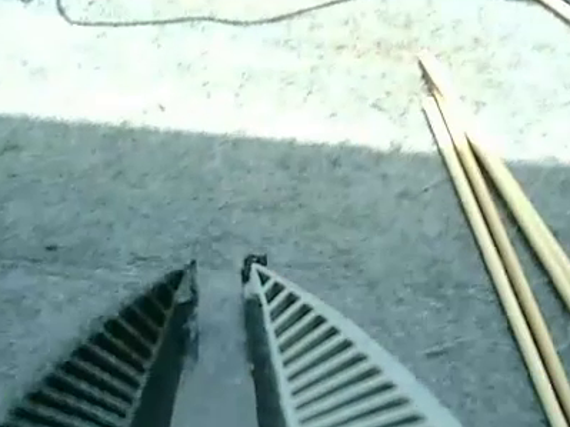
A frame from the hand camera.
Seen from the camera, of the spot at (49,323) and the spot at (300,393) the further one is the spot at (49,323).
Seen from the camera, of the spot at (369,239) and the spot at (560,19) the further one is the spot at (560,19).
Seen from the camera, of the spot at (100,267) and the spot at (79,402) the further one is the spot at (100,267).
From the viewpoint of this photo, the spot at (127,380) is 98 mm away.
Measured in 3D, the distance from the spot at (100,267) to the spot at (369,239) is 128 mm.
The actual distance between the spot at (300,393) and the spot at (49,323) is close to 228 mm.
